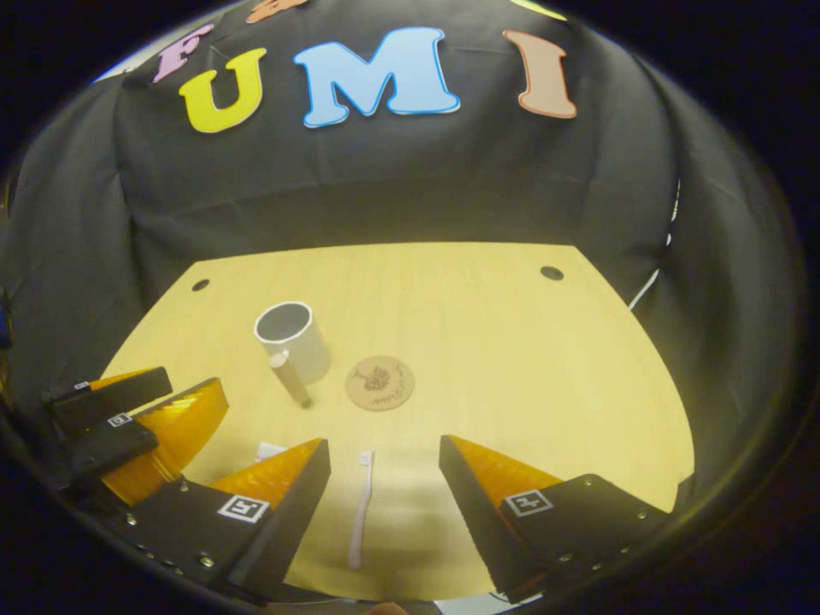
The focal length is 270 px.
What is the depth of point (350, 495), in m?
0.210
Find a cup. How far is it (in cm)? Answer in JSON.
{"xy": [278, 331], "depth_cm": 33.1}
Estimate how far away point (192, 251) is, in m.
0.763
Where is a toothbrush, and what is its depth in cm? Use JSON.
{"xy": [366, 453], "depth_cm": 24.7}
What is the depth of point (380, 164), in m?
0.545
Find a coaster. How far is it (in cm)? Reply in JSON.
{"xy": [381, 377], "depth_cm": 32.7}
